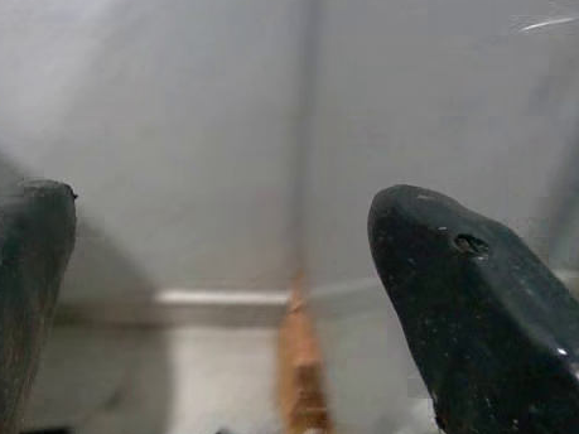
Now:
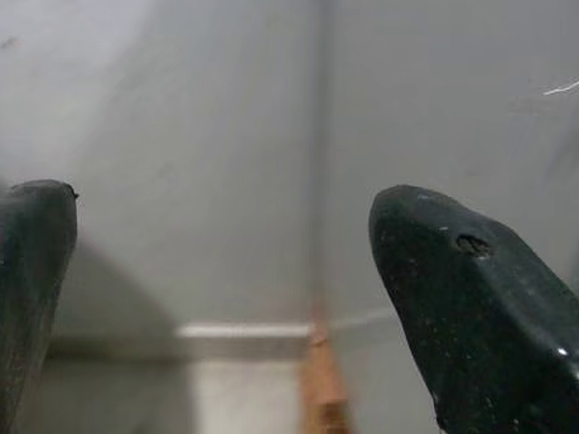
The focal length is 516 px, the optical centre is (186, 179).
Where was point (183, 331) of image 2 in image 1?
[163, 296]
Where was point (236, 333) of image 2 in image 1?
[216, 300]
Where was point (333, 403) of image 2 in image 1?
[308, 366]
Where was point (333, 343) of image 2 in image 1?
[311, 310]
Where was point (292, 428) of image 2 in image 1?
[267, 393]
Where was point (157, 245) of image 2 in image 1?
[139, 209]
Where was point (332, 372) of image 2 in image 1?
[308, 338]
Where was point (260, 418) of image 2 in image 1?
[236, 382]
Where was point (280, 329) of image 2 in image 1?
[259, 297]
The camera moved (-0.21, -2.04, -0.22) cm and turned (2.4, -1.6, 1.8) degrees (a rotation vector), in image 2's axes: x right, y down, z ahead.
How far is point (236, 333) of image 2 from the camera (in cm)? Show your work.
In image 1: (216, 300)
Lens distortion: small
Without the rotation = (216, 300) rotated by (-2.4, 1.6, -1.8) degrees = (235, 322)
Parallax in y = 322 - 333 = -11 px
Pixels from centre = 322 - 179 = 143 px
Depth = (focal length * move down - pixels from centre * move ahead) / parallax = (516 * (-2.04) - 143 * (-0.22)) / (-11) = (-1052.64 - (-31.46)) / (-11) = -1021.18 / (-11) = 92.8 cm
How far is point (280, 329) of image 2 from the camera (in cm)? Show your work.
In image 1: (259, 297)
Lens distortion: small
Without the rotation = (259, 297) rotated by (-2.4, 1.6, -1.8) degrees = (279, 318)
Parallax in y = 318 - 329 = -11 px
Pixels from centre = 318 - 179 = 139 px
Depth = (focal length * move down - pixels from centre * move ahead) / parallax = (516 * (-2.04) - 139 * (-0.22)) / (-11) = (-1052.64 - (-30.58)) / (-11) = -1022.06 / (-11) = 92.9 cm
